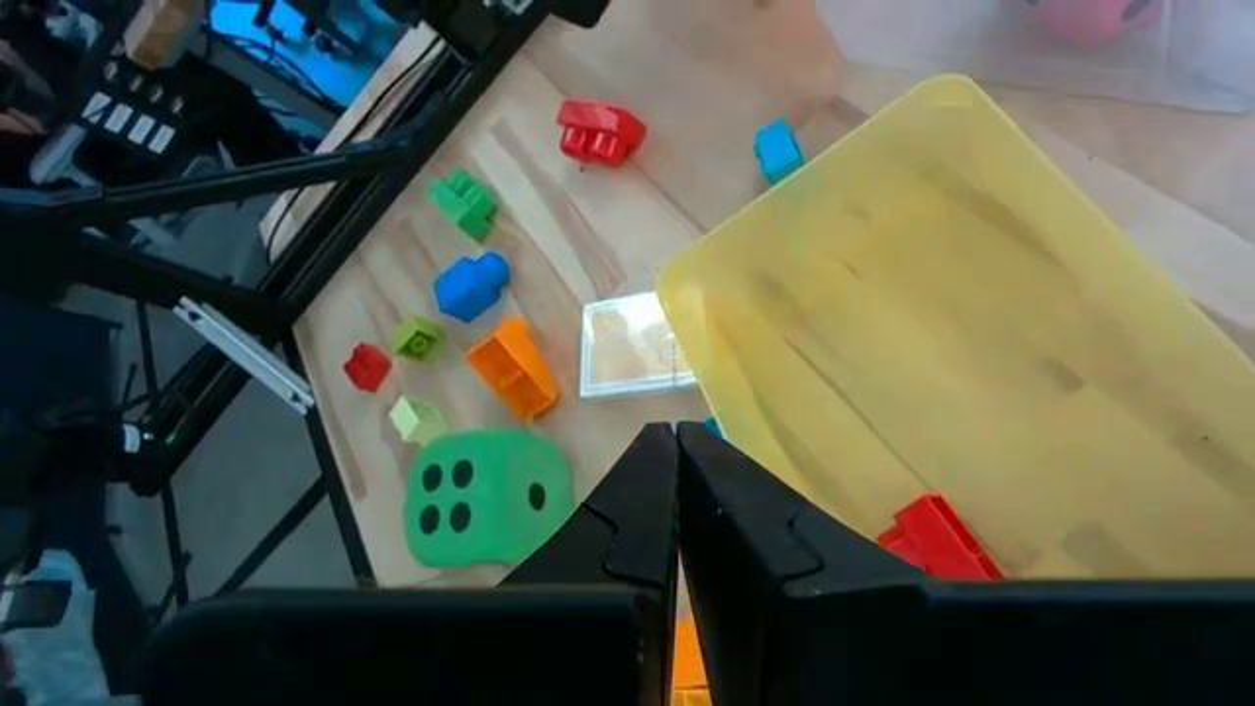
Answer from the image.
<question>Say which is more distant from the camera: the small yellow block @ (416, 418) or the green die @ (491, 499).
a) the green die
b) the small yellow block</question>
<answer>b</answer>
<question>distance camera the orange block @ (506, 361)
a) 1183 millimetres
b) 729 millimetres
c) 449 millimetres</question>
<answer>c</answer>
<question>The orange block @ (506, 361) width?
a) 20 millimetres
b) 5 millimetres
c) 10 millimetres
d) 42 millimetres</question>
<answer>d</answer>
<question>Before I do anything, I need to know how wide the red block @ (602, 130) is.
a) 41 millimetres
b) 20 millimetres
c) 85 millimetres</question>
<answer>a</answer>
<question>What's the camera depth reading for the red block @ (602, 130)?
a) 115 millimetres
b) 480 millimetres
c) 235 millimetres
d) 980 millimetres</question>
<answer>b</answer>
<question>What's the real length of the orange block @ (506, 361), longest dimension?
a) 36 millimetres
b) 63 millimetres
c) 20 millimetres
d) 11 millimetres</question>
<answer>b</answer>
